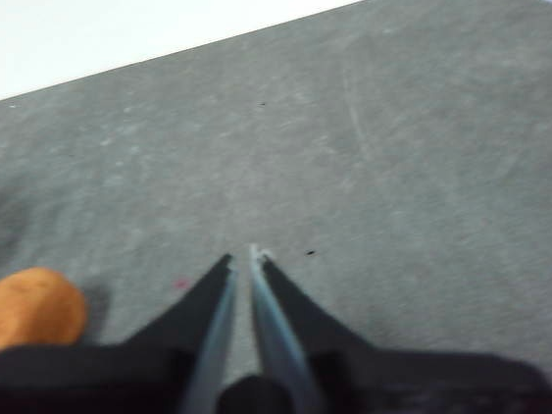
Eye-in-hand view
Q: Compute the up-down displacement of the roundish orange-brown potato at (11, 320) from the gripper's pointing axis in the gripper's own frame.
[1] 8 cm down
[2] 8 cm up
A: [1]
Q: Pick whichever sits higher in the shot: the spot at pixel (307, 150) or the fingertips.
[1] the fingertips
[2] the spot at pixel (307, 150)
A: [2]
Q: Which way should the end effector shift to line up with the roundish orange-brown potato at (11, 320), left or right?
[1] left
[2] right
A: [1]
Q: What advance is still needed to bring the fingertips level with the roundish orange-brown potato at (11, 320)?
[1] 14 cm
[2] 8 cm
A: [2]
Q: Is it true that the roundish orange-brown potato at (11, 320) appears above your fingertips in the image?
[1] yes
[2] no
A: [2]
